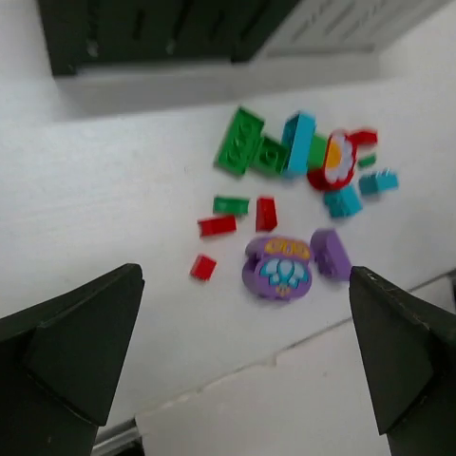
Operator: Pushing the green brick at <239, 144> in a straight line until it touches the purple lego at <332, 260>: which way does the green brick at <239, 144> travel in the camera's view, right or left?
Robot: Right.
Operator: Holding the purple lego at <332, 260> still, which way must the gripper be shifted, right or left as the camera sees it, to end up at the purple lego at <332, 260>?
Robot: Right.
